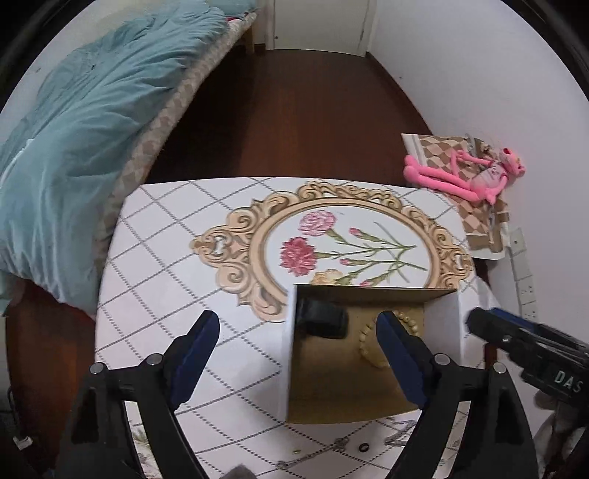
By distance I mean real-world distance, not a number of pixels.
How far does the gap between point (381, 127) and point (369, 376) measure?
1225 millimetres

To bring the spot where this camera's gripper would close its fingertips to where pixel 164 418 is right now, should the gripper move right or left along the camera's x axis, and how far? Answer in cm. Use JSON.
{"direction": "left", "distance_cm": 3.8}

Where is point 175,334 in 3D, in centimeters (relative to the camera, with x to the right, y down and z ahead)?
(-14.2, 9.9, 22.6)

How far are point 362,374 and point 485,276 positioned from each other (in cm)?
82.5

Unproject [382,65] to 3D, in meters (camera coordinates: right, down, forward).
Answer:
(0.716, -1.534, 1.296)

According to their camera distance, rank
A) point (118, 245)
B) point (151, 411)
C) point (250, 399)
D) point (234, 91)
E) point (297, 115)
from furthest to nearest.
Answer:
point (234, 91) → point (297, 115) → point (118, 245) → point (250, 399) → point (151, 411)

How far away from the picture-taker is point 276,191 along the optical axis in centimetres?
30.4

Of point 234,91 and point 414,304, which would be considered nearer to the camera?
point 414,304

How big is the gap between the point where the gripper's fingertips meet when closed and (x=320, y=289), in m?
0.072

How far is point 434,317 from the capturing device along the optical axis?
224mm

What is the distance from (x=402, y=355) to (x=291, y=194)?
25.8 cm

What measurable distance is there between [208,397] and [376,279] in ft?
0.806

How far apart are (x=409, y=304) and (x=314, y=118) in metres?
1.084

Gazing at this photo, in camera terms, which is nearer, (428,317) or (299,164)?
(428,317)

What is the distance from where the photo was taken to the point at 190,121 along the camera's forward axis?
98.9 centimetres

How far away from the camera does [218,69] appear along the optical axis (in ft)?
4.151

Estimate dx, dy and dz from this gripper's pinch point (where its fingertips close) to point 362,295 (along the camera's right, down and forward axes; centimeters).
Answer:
(6.6, 1.0, 8.7)

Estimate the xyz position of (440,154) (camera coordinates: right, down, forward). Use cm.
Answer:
(54.2, -36.1, 66.7)

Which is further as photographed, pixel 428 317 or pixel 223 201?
pixel 223 201

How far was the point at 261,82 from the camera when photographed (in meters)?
1.170

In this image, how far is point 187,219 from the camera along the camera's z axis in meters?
0.281

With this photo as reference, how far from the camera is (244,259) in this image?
266 mm

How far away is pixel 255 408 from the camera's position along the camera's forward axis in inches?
7.97

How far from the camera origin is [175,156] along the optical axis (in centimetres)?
88.8

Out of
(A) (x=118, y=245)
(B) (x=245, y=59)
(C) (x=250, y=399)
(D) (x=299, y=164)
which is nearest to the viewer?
(C) (x=250, y=399)

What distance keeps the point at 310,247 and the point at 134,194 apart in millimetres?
298

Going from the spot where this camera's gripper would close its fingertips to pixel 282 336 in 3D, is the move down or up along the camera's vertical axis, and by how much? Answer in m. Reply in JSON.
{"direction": "down", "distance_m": 0.059}
